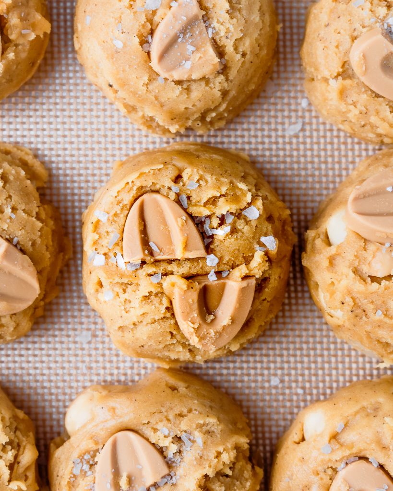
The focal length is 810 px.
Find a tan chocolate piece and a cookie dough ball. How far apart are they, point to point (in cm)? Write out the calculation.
Tan chocolate piece: at (210, 308), depth ≈ 19.0 cm
Cookie dough ball: at (185, 252), depth ≈ 18.6 cm
Gap across the image ≈ 1.4 cm
Depth gap = 19.0 − 18.6 = 0.4 cm
Straight-line distance = √(gap across the image² + depth gap²) = √(1.4² + 0.4²) = 1.5 cm
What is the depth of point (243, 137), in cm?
20.9
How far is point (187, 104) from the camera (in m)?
0.195
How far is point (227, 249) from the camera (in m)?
0.189
